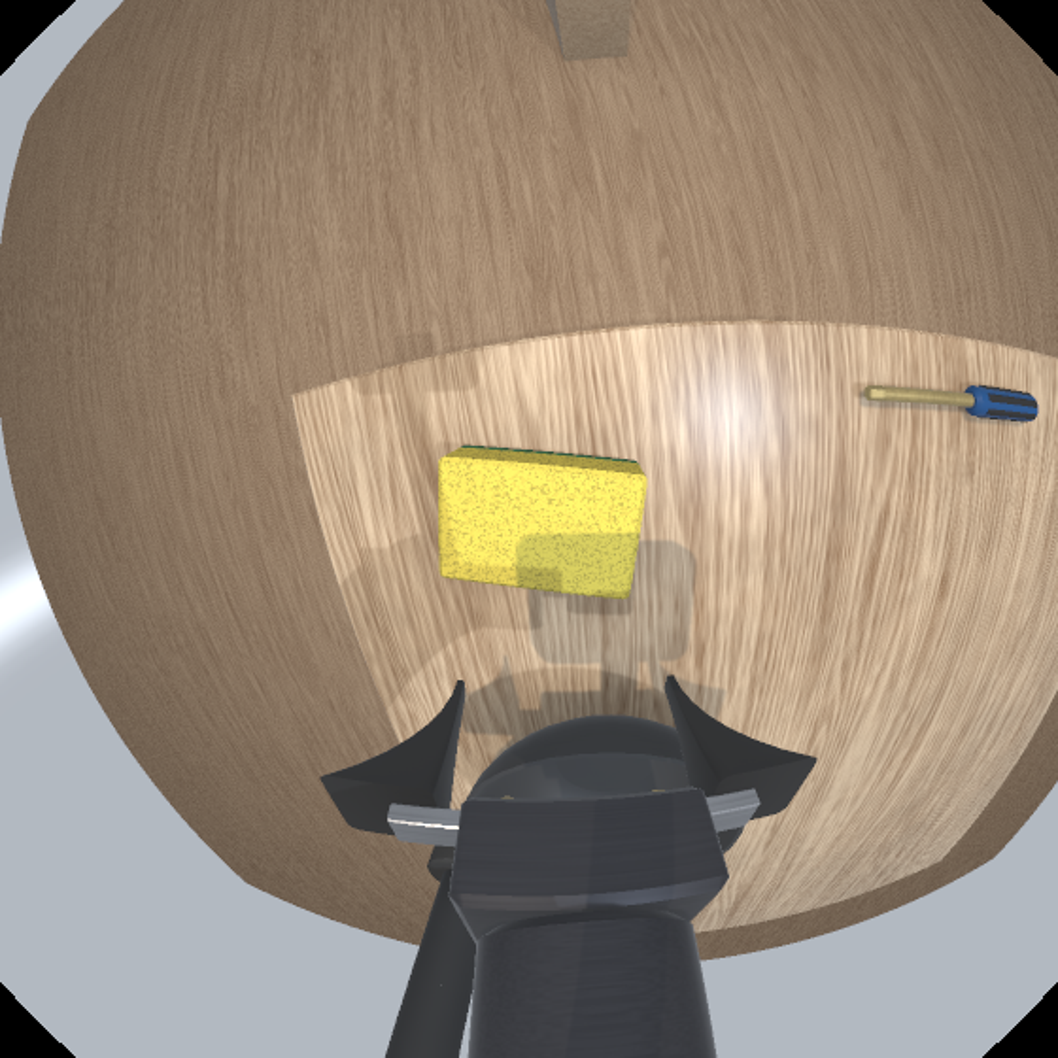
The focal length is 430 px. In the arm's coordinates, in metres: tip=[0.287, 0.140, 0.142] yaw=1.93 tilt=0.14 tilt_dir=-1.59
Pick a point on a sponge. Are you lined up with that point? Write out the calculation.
Sponge: pixel (541, 520)
Where the gripper would land: (577, 582)
Error right in the picture ≈ -0.015 m
Error up in the picture ≈ 0.045 m
Picture right, in the arm's axes = (cos(yaw), sin(yaw)) = (cos(1.93), sin(1.93)) = (-0.352, 0.936)
Picture up, in the arm's axes = (-sin(yaw), cos(yaw)) = (-0.936, -0.352)
Move = error right * picture right + error up * picture up = -0.015 * (-0.352, 0.936) + 0.045 * (-0.936, -0.352) = (-0.037, -0.030) m
Goal = tip + move = (0.287, 0.140) + (-0.037, -0.030) = (0.250, 0.110) m
Distance to move = sqrt((-0.037)^2 + (-0.030)^2) = 0.048 m
Lined up (within 0.02 m)? 0.048 >= 0.02, so no
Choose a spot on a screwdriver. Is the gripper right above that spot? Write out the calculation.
Screwdriver: pixel (973, 401)
Where the gripper would land: (577, 582)
Error right in the picture ≈ 0.226 m
Error up in the picture ≈ 0.117 m
Picture right, in the arm's axes = (cos(yaw), sin(yaw)) = (cos(1.93), sin(1.93)) = (-0.352, 0.936)
Picture up, in the arm's axes = (-sin(yaw), cos(yaw)) = (-0.936, -0.352)
Move = error right * picture right + error up * picture up = 0.226 * (-0.352, 0.936) + 0.117 * (-0.936, -0.352) = (-0.189, 0.170) m
Goal = tip + move = (0.287, 0.140) + (-0.189, 0.170) = (0.098, 0.310) m
Distance to move = sqrt((-0.189)^2 + 0.170^2) = 0.254 m
Lined up (within 0.02 m)? 0.254 >= 0.02, so no
